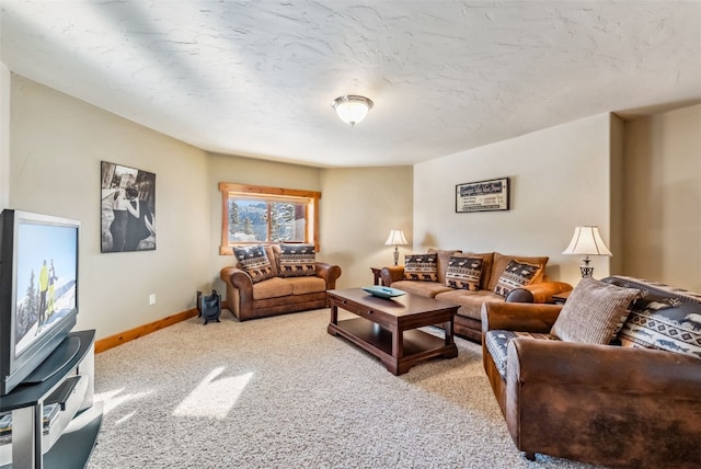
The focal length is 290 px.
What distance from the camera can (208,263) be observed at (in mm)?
4332

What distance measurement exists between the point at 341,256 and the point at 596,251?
3579mm

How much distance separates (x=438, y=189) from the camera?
461 cm

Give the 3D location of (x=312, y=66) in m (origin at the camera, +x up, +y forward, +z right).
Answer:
(1.15, 2.02, -0.26)

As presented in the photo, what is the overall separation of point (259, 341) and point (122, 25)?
8.86 ft

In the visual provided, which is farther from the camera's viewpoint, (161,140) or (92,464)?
(161,140)

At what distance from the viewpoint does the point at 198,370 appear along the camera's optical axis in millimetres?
2404

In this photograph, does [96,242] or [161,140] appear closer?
[96,242]

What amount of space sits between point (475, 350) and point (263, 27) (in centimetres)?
308

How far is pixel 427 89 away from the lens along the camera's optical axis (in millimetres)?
2369

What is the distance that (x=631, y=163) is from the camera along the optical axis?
3023 mm

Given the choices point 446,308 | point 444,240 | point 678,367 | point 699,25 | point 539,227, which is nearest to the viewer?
point 678,367

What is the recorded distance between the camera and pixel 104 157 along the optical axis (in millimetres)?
2826

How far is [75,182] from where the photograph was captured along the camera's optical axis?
8.45ft

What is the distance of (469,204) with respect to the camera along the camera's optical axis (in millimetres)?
4141

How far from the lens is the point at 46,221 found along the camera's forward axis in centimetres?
143

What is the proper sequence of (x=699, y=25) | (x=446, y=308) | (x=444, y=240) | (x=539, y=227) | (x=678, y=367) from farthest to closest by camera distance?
(x=444, y=240)
(x=539, y=227)
(x=446, y=308)
(x=699, y=25)
(x=678, y=367)

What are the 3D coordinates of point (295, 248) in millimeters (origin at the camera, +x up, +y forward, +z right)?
(-216, 4652, -873)

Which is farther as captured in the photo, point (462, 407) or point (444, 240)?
point (444, 240)

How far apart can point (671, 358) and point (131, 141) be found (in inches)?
173

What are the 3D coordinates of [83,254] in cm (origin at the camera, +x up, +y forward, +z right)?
(-18, 266, -241)

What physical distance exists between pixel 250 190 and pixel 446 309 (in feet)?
11.3

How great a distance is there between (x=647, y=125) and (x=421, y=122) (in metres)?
2.22
